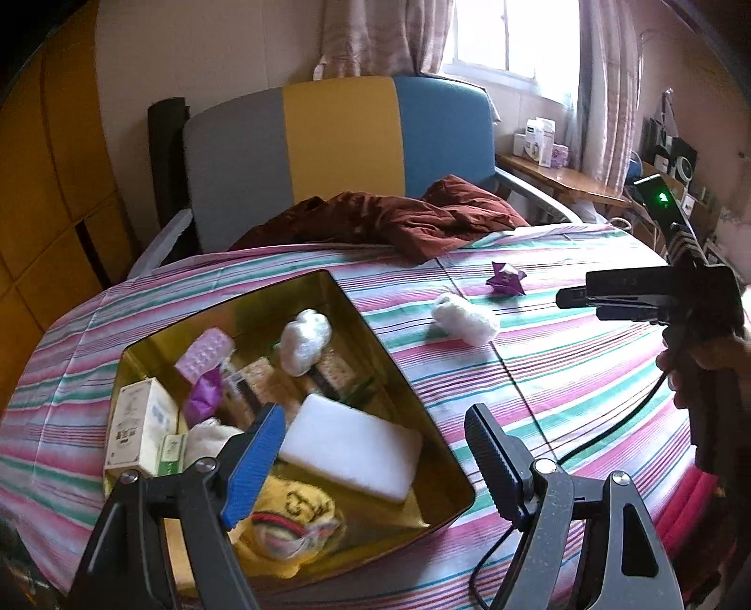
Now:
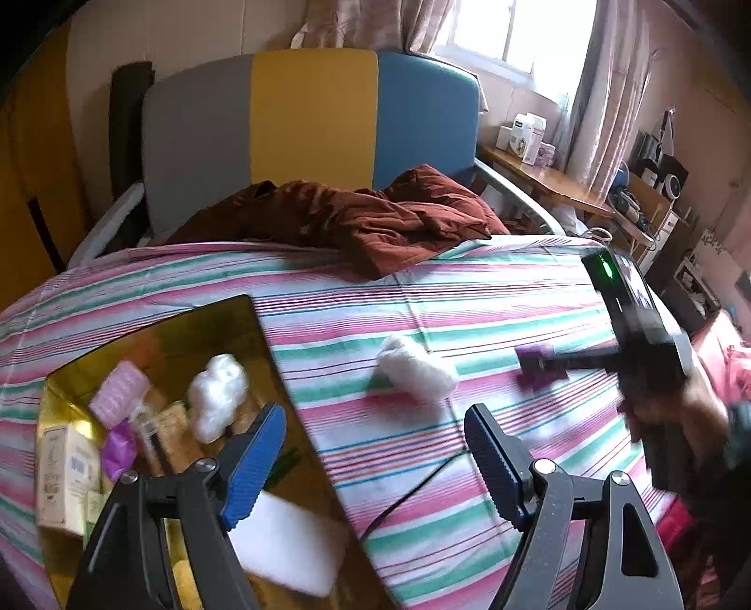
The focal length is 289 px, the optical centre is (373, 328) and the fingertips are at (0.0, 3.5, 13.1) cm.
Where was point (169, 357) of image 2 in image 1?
[254, 324]
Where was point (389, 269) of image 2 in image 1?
[433, 254]
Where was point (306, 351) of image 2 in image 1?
[371, 316]
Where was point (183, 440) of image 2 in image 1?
[270, 382]
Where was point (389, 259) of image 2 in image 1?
[432, 246]
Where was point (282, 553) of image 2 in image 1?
[366, 461]
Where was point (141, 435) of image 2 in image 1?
[229, 383]
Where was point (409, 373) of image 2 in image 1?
[458, 320]
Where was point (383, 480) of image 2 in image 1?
[446, 404]
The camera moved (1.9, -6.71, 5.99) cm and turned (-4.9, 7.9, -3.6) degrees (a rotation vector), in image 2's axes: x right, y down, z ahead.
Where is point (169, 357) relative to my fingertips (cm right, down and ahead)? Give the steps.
Match in image 1: (254, 324)
Lens distortion: too large to triangulate
Estimated depth ≈ 23.7 cm
Right of the camera ≈ -20.6 cm
Down from the camera ≈ 2.9 cm
From the fingertips = (right, down, depth) - fingertips = (-20.6, 2.9, 23.7) - (0.0, 3.5, 13.1) = (-20.6, -0.6, 10.6) cm
Between the fingers? no
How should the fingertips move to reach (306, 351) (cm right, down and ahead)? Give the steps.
Match in image 1: (371, 316)
Lens distortion: small
With the camera's turn undone = (371, 316) rotated by (4.9, -7.9, 3.6) degrees = (332, 289)
Shift in y = 289 - 351 = -62 px
Pixels from centre = 289 - 328 = -39 px
Depth = (focal length × move down - pixels from centre × move ahead) / shift = (289 × (-6.71) - (-39) × 5.99) / (-62) = (-1939.19 - (-233.61)) / (-62) = -1705.58 / (-62) = 27.5 cm
Right of the camera ≈ -6.6 cm
Down from the camera ≈ 2.2 cm
From the fingertips = (right, down, depth) - fingertips = (-6.6, 2.2, 27.5) - (0.0, 3.5, 13.1) = (-6.6, -1.3, 14.4) cm
Between the fingers? no
